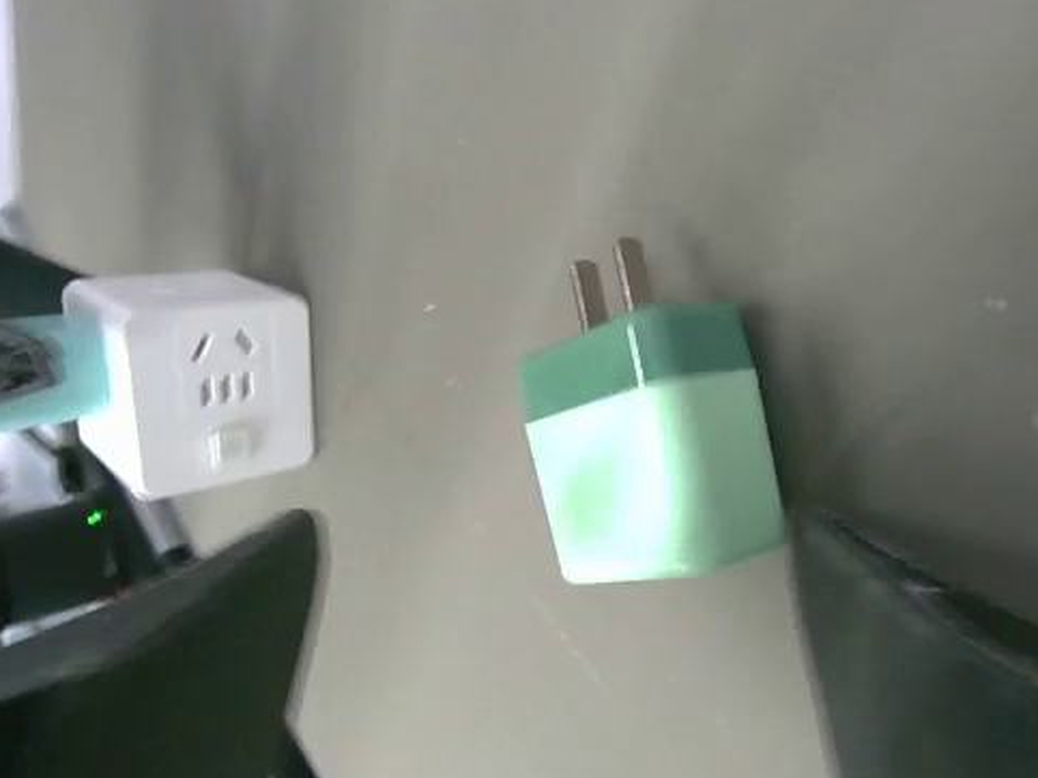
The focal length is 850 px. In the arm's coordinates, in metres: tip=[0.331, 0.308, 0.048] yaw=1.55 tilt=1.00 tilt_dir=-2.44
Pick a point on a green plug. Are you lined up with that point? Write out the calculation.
Green plug: pixel (654, 439)
Going straight down, the gripper lands at: (591, 517)
Gap right in the image: about 0.017 m
Gap up in the image: about 0.017 m
Image right, in the arm's axes = (cos(yaw), sin(yaw)) = (cos(1.55), sin(1.55)) = (0.021, 1.000)
Image up, in the arm's axes = (-sin(yaw), cos(yaw)) = (-1.000, 0.021)
Move = gap right * image right + gap up * image up = 0.017 * (0.021, 1.000) + 0.017 * (-1.000, 0.021) = (-0.017, 0.017) m
Goal = tip + move = (0.331, 0.308) + (-0.017, 0.017) = (0.314, 0.325) m
Distance to move = sqrt((-0.017)^2 + 0.017^2) = 0.024 m
Lined up (within 0.02 m)? 0.024 >= 0.02, so no
